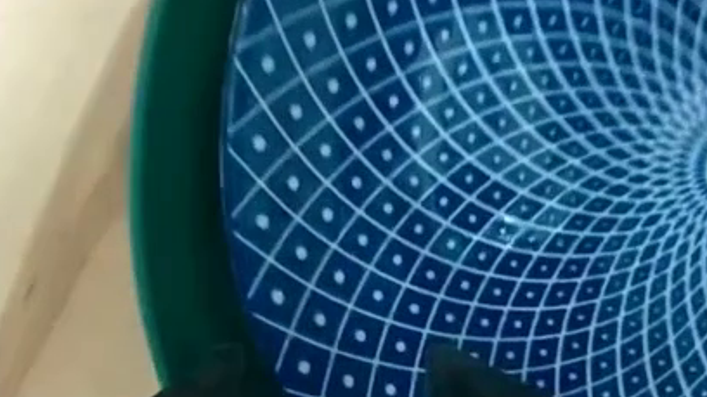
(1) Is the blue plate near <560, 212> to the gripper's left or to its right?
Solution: right
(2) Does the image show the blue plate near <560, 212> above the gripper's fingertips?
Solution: yes
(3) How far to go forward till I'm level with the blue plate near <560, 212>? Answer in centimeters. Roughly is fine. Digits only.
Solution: 3
